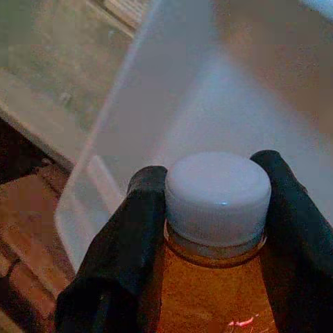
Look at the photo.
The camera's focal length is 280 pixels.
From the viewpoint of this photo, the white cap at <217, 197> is 6.6 centimetres away.
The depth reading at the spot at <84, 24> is 49.4 centimetres.
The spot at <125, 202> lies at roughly 7.4 centimetres from the camera.
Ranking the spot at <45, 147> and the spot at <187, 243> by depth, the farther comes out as the spot at <45, 147>.
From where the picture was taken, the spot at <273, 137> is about 22.4 centimetres away.
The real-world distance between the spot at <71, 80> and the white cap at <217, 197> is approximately 55.5 centimetres.
